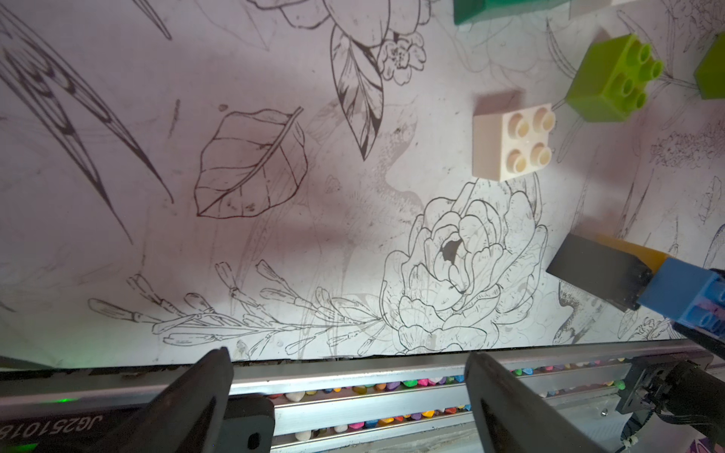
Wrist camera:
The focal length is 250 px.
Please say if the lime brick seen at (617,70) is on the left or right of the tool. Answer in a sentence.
The lime brick seen at (617,70) is positioned to the gripper's right.
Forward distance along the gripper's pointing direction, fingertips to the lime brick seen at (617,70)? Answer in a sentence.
In the gripper's forward direction, the gap from the tips to the lime brick seen at (617,70) measures 9.5 cm.
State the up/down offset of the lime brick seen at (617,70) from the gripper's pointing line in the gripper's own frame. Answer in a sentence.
On the wrist cam picture, the lime brick seen at (617,70) is away from where the fingers aim, vertically, by 9.5 cm up.
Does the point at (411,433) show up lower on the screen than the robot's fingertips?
Yes.
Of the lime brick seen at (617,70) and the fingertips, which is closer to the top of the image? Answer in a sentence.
The lime brick seen at (617,70) is nearer the top of the image than the fingertips.
